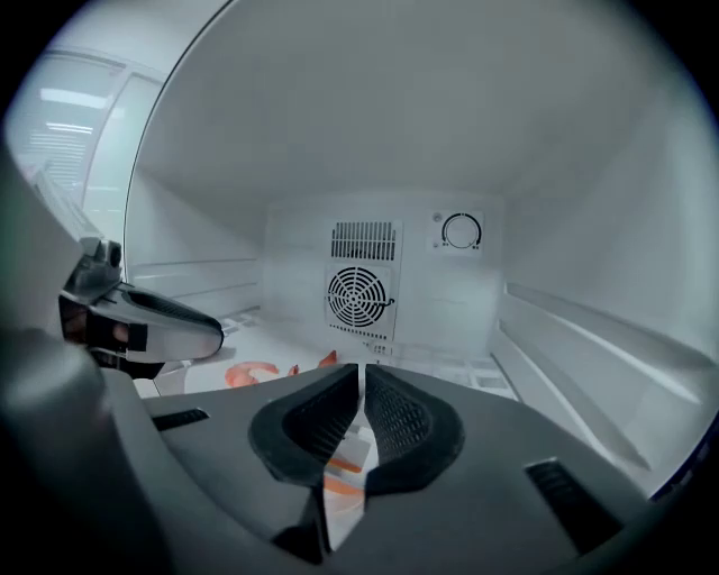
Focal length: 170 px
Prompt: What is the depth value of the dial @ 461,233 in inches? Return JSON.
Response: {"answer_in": 6.9}

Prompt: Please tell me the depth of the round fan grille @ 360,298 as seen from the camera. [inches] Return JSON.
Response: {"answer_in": 8.6}

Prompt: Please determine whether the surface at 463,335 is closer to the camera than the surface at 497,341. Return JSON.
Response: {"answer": false}

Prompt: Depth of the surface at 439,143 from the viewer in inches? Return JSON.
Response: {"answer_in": 3.5}

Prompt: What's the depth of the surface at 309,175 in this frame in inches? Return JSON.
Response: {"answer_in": 6.2}

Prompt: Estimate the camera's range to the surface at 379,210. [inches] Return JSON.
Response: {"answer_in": 8.0}

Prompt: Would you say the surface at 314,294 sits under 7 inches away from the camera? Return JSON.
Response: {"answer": false}

